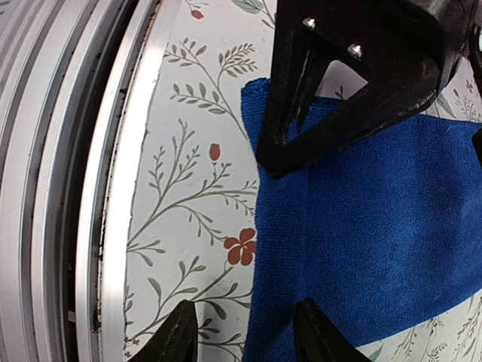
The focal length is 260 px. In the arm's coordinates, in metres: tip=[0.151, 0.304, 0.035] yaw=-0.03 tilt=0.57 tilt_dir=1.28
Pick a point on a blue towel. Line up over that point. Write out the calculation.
Blue towel: pixel (370, 231)
Where the gripper would land: (236, 289)
Error right in the image ≈ 0.076 m
Error up in the image ≈ 0.025 m
Image right, in the arm's axes = (cos(yaw), sin(yaw)) = (cos(-0.03), sin(-0.03)) = (1.000, -0.030)
Image up, in the arm's axes = (-sin(yaw), cos(yaw)) = (0.030, 1.000)
Move = error right · image right + error up · image up = 0.076 · (1.000, -0.030) + 0.025 · (0.030, 1.000) = (0.077, 0.023) m
Goal = tip + move = (0.151, 0.304) + (0.077, 0.023) = (0.228, 0.327) m
Distance to move = √(0.077² + 0.023²) = 0.080 m
Lined up before moving (within 0.02 m)? 0.080 ≥ 0.02, so no
